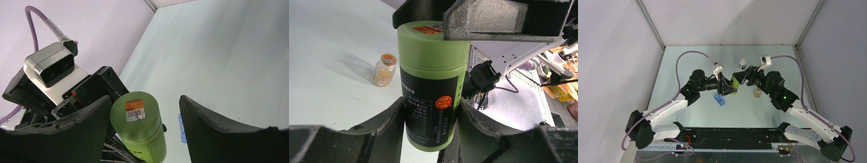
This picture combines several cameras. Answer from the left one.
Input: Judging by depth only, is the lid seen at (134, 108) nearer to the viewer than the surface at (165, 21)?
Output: Yes.
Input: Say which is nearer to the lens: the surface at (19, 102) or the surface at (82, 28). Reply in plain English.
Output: The surface at (19, 102) sits closer.
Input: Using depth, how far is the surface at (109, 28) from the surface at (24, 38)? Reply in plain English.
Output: Just about 359 millimeters.
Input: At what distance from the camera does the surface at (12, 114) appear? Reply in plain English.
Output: Maybe 296 millimeters.
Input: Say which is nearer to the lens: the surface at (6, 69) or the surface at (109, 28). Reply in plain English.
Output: the surface at (6, 69)
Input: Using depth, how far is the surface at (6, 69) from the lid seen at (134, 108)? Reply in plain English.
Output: Around 665 millimeters, point to point.
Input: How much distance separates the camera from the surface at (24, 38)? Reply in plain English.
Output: That's 563 millimeters.
